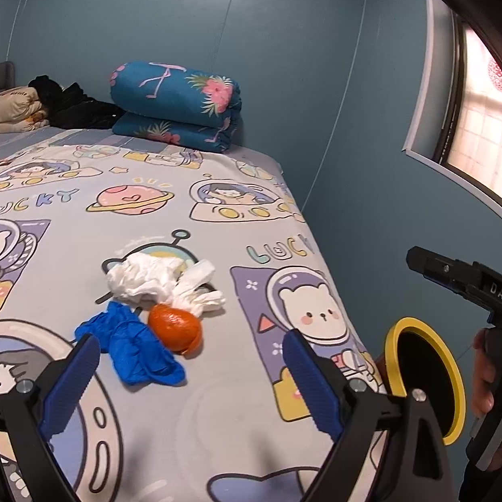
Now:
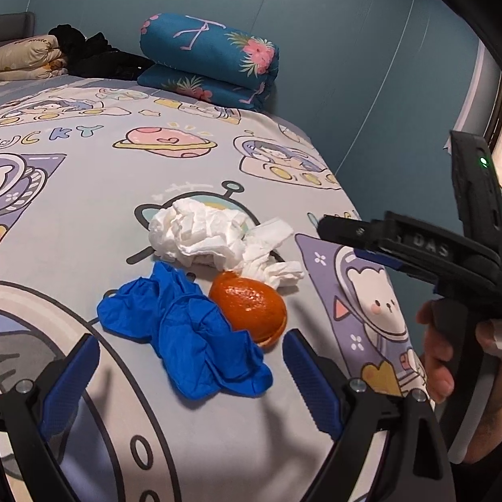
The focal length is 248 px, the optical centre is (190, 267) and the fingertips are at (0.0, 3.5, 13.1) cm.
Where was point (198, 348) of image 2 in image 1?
[132, 353]
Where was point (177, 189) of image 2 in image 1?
[134, 243]
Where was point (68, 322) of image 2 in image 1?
[58, 342]
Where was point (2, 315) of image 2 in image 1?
[16, 340]
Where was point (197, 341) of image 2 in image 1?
[132, 348]
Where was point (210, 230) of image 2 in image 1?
[148, 276]
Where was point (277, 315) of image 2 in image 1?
[192, 331]
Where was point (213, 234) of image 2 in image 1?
[149, 279]
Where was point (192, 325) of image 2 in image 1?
[130, 339]
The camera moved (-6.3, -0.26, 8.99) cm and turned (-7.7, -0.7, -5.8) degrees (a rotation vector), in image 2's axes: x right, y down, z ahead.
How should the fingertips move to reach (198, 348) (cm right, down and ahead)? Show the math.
Same point in image 1: (132, 353)
Lens distortion: too large to triangulate
Depth ≈ 13.9 cm
Right of the camera ≈ 0.5 cm
Down from the camera ≈ 4.7 cm
Offset = (right, down, depth) - fingertips = (0.5, 4.7, 13.9) - (0.0, 3.5, 13.1) = (0.5, 1.2, 0.8) cm
Between the fingers? maybe
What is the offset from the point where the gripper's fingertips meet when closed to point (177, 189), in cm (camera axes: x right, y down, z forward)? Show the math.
Same point in image 1: (134, 243)
Lens distortion: small
Corrected for the turn = (134, 243) rotated by (7.7, 0.7, 5.8) degrees = (140, 203)
Shift in x = 140 - 177 = -37 px
Pixels from centre = 140 - 190 = -50 px
Depth = (focal length · move right - pixels from centre · move ahead) / shift = (248 · (-6.3) - (-50) · 8.99) / (-37) = (-1562.4 - (-449.5)) / (-37) = -1112.9 / (-37) = 30.1 cm
Right of the camera ≈ -1.6 cm
Down from the camera ≈ -9.8 cm
Offset = (right, down, depth) - fingertips = (-1.6, -9.8, 30.1) - (0.0, 3.5, 13.1) = (-1.6, -13.3, 17.0) cm
Between the fingers? no
